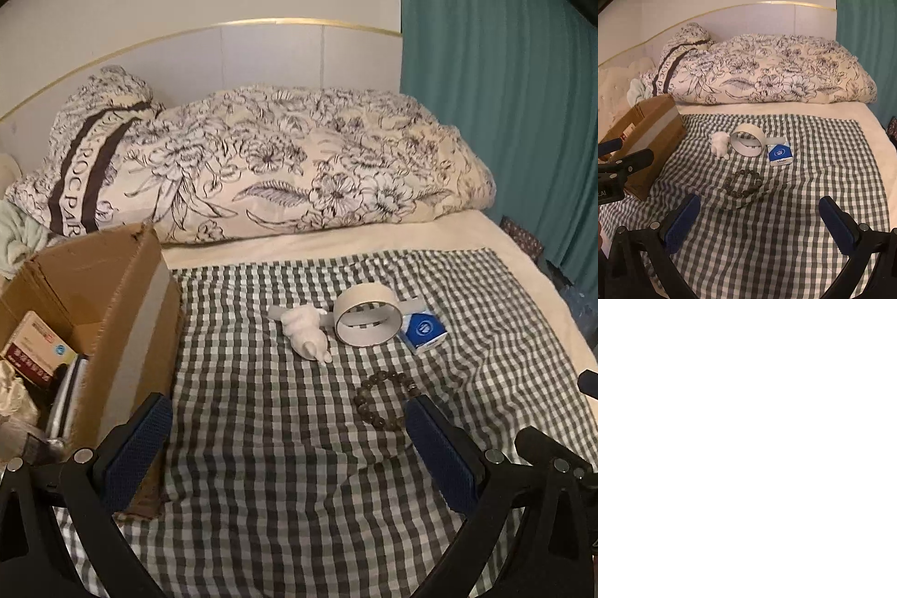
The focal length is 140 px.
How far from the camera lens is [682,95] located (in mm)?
547

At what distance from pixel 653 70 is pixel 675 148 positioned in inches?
23.52

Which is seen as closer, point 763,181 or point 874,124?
point 763,181

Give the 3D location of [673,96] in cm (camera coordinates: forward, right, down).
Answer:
(55.7, -33.8, -24.3)

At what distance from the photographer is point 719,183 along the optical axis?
1.006 ft

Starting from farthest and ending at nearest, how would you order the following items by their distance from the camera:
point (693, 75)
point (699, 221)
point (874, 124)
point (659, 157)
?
1. point (693, 75)
2. point (874, 124)
3. point (659, 157)
4. point (699, 221)

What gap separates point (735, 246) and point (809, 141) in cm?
30.0

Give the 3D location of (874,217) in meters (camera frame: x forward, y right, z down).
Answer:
(0.175, 0.251, 0.135)

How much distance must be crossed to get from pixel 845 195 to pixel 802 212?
0.104 metres

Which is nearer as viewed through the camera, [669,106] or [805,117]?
[669,106]

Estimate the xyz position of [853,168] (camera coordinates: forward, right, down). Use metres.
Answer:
(0.266, 0.248, 0.044)

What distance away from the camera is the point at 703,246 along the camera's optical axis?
20.7 centimetres

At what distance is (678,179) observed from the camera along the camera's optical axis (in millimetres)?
314

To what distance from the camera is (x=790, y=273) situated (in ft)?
0.507

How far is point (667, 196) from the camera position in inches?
11.20

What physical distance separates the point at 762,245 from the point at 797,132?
0.979 feet

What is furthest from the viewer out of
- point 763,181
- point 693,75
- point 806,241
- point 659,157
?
point 693,75

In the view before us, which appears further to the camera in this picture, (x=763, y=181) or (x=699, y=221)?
(x=763, y=181)

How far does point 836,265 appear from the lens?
5.61 inches

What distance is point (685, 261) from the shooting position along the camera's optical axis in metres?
0.183

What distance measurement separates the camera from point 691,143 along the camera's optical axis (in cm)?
41.8

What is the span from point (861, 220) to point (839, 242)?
0.717 ft

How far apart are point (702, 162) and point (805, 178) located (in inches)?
10.05
